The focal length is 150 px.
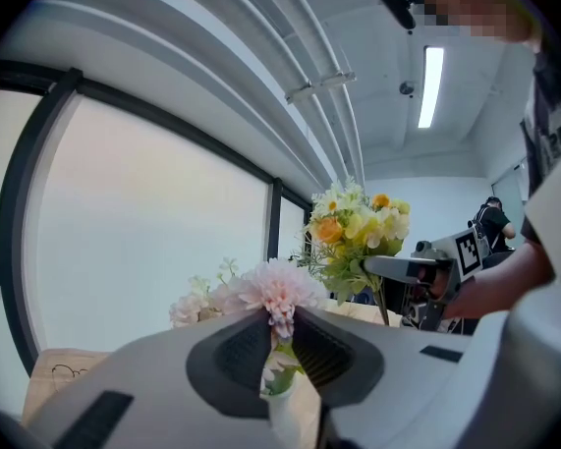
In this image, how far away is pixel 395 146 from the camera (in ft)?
7.914

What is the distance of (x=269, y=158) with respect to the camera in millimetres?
1081

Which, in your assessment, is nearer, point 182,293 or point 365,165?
point 182,293

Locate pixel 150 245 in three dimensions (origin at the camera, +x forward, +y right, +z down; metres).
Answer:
(0.607, -0.662, 0.097)

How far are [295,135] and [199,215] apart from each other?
92.4cm

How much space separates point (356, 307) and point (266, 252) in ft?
2.825

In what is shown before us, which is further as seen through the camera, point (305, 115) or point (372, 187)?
point (372, 187)

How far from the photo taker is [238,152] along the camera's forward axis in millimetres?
1009

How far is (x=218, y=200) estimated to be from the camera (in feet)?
3.182

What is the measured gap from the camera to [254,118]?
77.9 centimetres

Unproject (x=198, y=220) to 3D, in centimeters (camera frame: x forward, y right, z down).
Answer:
(84.8, -50.4, -2.8)

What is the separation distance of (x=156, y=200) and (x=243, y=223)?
2.089 feet

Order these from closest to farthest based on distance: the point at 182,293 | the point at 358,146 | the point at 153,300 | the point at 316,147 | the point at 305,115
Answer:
the point at 153,300, the point at 182,293, the point at 305,115, the point at 358,146, the point at 316,147

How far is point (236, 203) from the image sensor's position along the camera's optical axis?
110.1 cm

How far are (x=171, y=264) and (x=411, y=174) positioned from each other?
370.1 centimetres

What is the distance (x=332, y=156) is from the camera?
4.195 feet

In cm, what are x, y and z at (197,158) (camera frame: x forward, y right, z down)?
(82.7, -51.7, -42.2)

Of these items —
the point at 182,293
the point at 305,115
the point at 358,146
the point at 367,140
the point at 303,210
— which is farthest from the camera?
the point at 367,140

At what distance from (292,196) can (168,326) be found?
1.587 meters

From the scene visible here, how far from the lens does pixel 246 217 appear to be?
1.186 meters

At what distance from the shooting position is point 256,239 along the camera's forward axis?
4.227 feet

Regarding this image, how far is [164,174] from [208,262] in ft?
1.958

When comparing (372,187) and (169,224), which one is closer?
(169,224)
